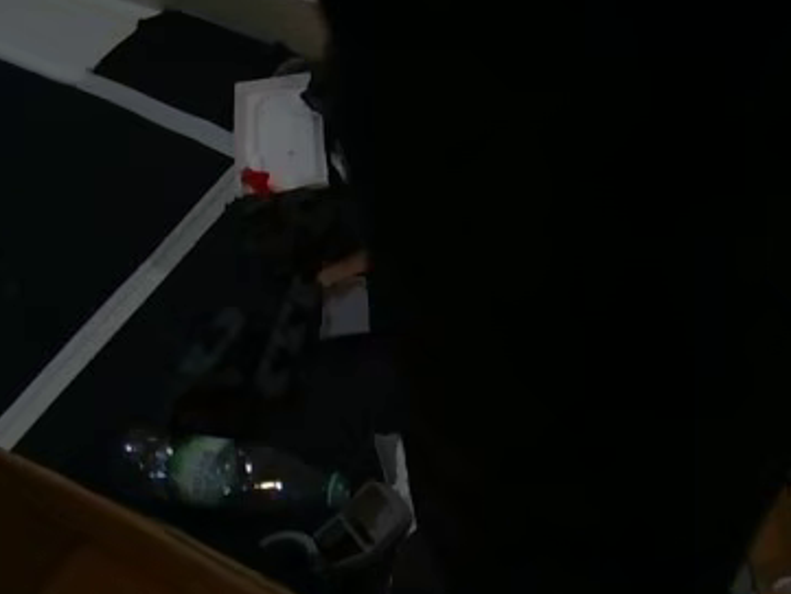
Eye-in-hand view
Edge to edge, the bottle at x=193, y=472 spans 5.0 centimeters.
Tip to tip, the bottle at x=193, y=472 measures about 19.7 centimeters.
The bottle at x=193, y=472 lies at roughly 71.9 centimeters from the camera.
